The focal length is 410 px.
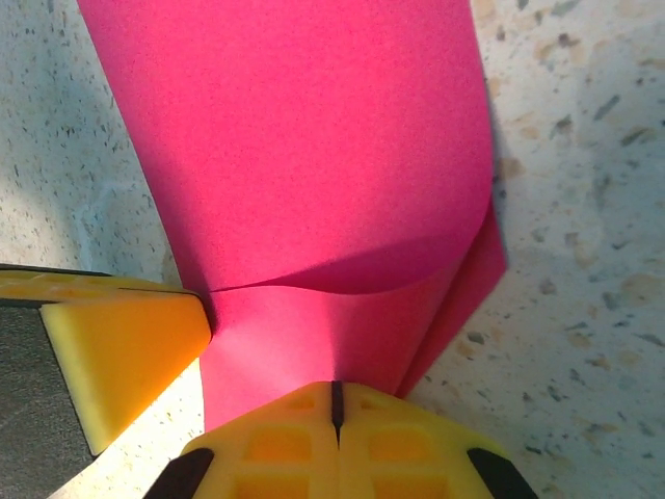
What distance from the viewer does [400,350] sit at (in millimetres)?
82

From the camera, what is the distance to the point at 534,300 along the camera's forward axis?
65mm

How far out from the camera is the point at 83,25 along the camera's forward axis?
121 mm

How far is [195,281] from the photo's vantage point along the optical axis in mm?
118

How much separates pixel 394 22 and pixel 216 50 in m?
0.04

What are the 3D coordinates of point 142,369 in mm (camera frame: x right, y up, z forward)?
(-45, -28, 96)

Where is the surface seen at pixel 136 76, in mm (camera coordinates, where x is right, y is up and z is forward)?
(-54, 49, 111)

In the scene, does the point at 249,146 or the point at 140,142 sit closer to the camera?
the point at 249,146

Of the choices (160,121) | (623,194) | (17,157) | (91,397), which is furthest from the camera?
(17,157)

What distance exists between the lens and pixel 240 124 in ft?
0.30

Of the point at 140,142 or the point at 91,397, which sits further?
the point at 140,142

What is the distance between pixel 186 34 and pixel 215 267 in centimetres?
5.8

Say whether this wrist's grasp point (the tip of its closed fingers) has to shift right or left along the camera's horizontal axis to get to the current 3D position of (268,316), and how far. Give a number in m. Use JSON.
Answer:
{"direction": "left", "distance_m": 0.018}

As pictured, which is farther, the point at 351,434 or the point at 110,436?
the point at 110,436

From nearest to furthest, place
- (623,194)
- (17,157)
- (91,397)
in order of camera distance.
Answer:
(623,194), (91,397), (17,157)

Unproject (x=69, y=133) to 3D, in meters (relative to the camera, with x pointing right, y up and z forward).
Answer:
(-0.095, 0.043, 0.144)

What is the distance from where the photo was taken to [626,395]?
0.197ft

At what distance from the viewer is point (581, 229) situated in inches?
2.30

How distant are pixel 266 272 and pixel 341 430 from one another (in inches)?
1.76

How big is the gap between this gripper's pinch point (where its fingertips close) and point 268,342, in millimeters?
25

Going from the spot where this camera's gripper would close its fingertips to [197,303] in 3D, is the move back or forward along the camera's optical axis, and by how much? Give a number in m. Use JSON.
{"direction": "forward", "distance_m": 0.020}

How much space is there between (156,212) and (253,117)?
0.169 ft

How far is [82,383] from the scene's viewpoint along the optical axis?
85 millimetres

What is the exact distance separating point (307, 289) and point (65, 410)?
0.06m

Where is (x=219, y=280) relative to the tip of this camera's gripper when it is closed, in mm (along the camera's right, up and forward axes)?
(-33, 27, 18)

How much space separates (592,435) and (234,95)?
0.10 metres

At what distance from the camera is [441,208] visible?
2.75 inches
